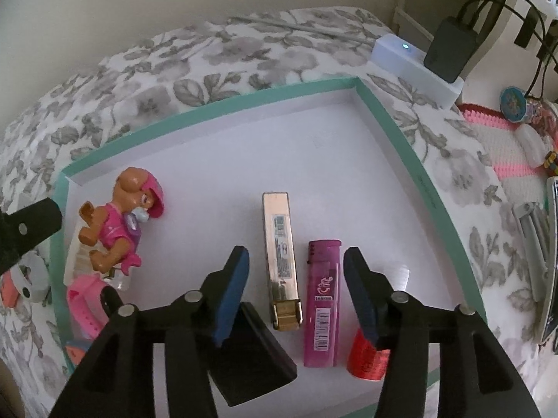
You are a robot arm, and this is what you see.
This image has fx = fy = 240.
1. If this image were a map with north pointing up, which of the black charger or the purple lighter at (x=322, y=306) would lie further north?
The black charger.
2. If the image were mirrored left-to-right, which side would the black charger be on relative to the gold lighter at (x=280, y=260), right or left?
Left.
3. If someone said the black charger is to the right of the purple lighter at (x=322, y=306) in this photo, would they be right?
Yes.
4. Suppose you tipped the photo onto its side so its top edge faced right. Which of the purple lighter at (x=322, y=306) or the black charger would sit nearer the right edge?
The black charger.
